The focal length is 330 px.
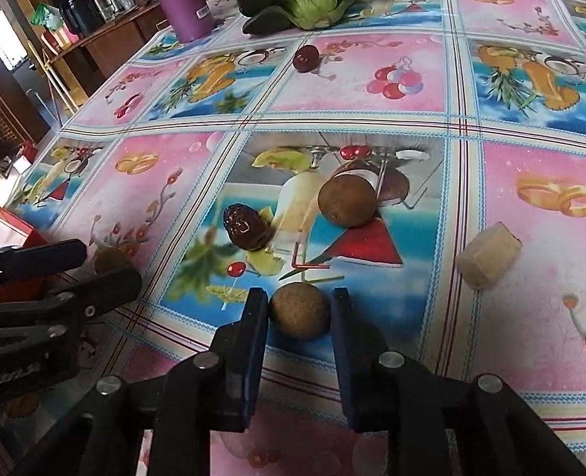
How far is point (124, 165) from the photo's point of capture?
0.242 m

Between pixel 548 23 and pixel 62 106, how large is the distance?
237.2 centimetres

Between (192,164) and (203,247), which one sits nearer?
(203,247)

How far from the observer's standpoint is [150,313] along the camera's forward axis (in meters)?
0.153

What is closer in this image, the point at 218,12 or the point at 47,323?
the point at 47,323

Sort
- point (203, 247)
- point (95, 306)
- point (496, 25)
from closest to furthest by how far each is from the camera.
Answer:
point (95, 306)
point (203, 247)
point (496, 25)

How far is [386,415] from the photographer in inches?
2.65

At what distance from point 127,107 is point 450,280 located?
359mm

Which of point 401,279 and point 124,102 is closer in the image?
point 401,279

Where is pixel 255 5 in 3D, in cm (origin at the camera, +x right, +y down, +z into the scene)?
(-3.9, -23.6, 27.3)

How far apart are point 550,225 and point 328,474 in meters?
0.139

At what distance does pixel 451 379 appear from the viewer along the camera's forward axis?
73 mm

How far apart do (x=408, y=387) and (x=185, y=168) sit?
0.632ft

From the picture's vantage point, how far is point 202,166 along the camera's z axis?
8.13 inches

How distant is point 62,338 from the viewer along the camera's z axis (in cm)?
9.0

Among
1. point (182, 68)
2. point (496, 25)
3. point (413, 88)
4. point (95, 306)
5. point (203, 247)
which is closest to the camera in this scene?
point (95, 306)

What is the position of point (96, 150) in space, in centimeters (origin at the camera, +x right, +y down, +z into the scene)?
(-19.9, -8.4, 28.0)

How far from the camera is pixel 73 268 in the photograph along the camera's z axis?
174 mm

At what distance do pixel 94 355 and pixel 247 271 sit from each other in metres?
0.100

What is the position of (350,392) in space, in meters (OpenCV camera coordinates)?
(0.014, 0.038, 0.073)

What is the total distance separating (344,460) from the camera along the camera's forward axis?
0.095 m

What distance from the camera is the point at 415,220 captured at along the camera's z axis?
0.141m

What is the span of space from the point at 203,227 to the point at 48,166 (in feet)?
0.869
